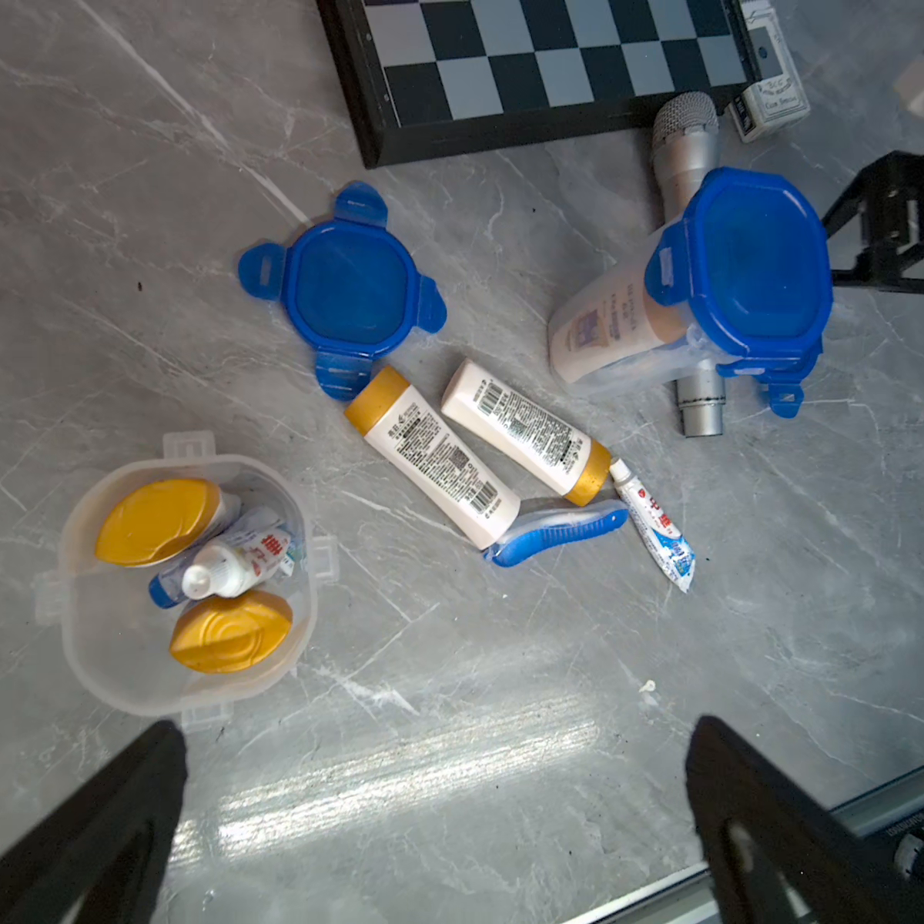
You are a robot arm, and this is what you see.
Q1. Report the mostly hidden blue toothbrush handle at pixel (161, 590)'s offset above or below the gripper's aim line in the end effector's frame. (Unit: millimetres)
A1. 41mm down

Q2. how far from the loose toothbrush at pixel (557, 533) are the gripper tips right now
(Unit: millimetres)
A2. About 259mm

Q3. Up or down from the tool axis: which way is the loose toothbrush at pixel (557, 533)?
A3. Down

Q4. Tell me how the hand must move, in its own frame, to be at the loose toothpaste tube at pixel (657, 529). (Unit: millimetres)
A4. 155mm right; 121mm down; 241mm forward

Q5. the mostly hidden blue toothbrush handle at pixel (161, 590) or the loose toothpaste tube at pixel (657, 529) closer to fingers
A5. The mostly hidden blue toothbrush handle

